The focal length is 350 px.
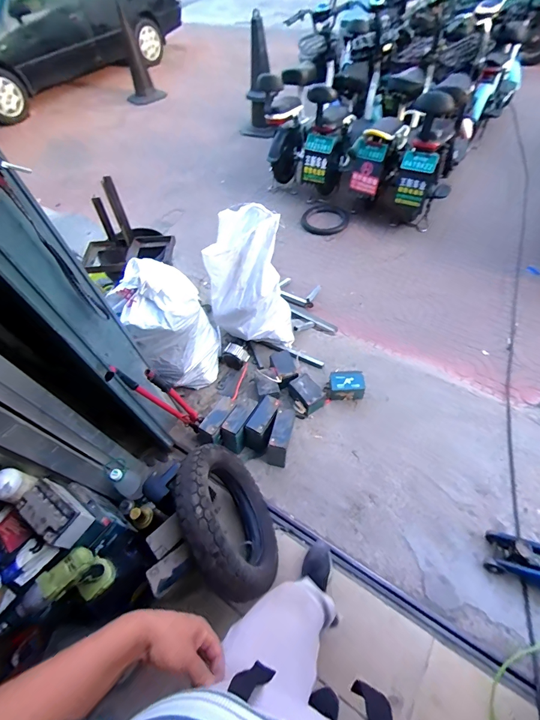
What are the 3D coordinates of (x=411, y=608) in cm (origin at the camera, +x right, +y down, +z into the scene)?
(45.2, 79.3, 110.8)

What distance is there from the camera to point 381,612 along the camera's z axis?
3.695 ft

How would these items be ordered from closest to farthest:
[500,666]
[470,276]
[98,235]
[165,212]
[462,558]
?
[500,666]
[462,558]
[470,276]
[98,235]
[165,212]

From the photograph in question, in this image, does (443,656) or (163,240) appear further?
(163,240)

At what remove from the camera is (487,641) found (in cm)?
108.4

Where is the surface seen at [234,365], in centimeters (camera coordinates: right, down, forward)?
(-17.9, 2.9, 173.6)

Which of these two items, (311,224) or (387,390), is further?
(311,224)

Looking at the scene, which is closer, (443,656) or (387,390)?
(443,656)

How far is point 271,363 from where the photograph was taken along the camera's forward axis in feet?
5.613

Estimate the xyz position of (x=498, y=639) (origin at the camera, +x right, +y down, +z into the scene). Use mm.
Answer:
(713, 873, 1083)

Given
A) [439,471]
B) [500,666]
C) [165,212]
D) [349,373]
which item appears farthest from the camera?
[165,212]

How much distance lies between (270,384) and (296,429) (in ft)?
0.758

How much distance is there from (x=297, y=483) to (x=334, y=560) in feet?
0.999

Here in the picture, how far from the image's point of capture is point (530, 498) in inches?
53.35

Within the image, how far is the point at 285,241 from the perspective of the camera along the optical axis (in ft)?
8.010

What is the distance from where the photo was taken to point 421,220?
2.398 metres

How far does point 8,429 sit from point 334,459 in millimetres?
1115

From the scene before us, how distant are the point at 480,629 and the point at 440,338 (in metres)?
1.285

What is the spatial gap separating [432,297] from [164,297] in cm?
159.7

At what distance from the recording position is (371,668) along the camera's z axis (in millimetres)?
1058

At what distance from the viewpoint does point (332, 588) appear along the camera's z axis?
3.777 feet

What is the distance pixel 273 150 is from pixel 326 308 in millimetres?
1362

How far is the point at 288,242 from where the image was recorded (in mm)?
2434
